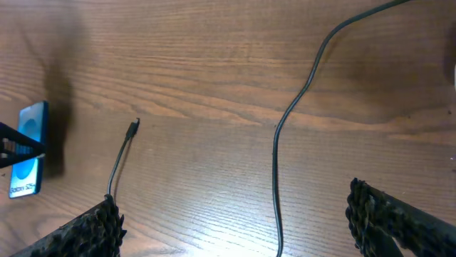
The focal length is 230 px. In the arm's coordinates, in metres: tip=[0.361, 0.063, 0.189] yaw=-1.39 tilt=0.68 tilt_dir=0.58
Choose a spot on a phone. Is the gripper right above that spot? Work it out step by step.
Phone: at (27, 170)
Where the gripper would land: (275, 186)
Gap right in the picture: about -0.372 m
Gap up in the picture: about 0.015 m
Picture right, in the arm's axes = (cos(yaw), sin(yaw)) = (cos(-1.39), sin(-1.39)) = (0.180, -0.984)
Picture up, in the arm's axes = (-sin(yaw), cos(yaw)) = (0.984, 0.180)
Move = gap right * picture right + gap up * picture up = -0.372 * (0.180, -0.984) + 0.015 * (0.984, 0.180) = (-0.052, 0.369) m
Goal = tip + move = (0.361, 0.063) + (-0.052, 0.369) = (0.309, 0.432) m
Distance to move = sqrt((-0.052)^2 + 0.369^2) = 0.373 m
Lined up (within 0.02 m)? 0.373 >= 0.02, so no
